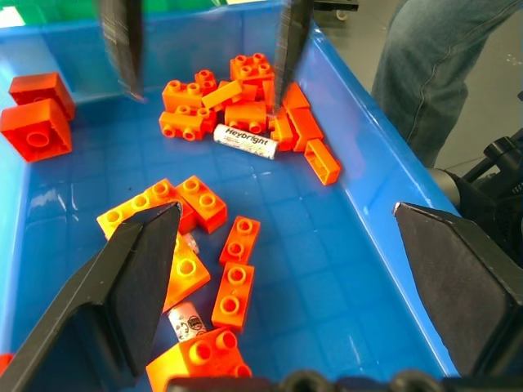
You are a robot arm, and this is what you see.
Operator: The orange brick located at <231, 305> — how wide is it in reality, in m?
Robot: 0.016 meters
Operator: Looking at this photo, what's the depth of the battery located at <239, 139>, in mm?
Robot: 236 millimeters
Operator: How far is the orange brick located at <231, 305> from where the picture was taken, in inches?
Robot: 6.4 inches
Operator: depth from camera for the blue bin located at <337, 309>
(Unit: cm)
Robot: 18.1 centimeters
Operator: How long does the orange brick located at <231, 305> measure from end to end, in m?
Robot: 0.031 meters
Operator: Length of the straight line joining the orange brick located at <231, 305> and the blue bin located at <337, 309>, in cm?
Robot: 6.1 centimeters
